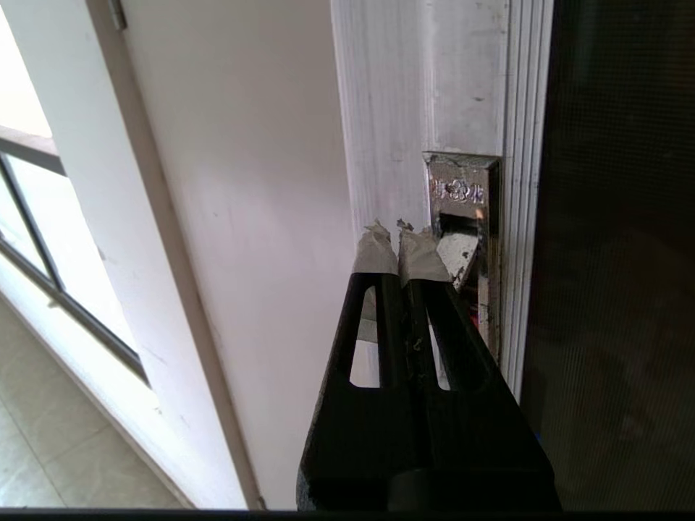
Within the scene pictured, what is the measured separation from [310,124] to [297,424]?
0.549 m

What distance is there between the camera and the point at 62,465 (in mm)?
1942

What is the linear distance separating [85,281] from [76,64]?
1207 mm

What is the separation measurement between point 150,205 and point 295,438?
19.17 inches

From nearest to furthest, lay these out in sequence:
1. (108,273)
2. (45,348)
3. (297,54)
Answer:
(297,54) → (108,273) → (45,348)

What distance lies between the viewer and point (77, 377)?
7.579ft

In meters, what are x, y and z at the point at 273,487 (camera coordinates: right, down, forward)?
(-0.166, 0.508, 1.050)

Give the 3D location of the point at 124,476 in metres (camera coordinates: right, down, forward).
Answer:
(-0.876, 0.850, 1.849)

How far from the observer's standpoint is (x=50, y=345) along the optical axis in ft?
8.211

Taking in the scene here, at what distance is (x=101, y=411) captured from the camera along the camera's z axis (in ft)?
7.122

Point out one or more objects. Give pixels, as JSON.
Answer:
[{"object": "metal latch plate", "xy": [462, 216]}]

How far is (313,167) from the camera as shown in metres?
0.505

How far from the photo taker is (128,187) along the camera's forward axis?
0.834 m

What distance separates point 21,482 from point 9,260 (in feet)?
4.044

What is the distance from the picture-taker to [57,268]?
2.091 metres

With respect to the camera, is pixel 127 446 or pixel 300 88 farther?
pixel 127 446

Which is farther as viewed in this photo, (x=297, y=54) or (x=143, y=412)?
(x=143, y=412)

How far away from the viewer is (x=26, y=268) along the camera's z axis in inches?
95.22
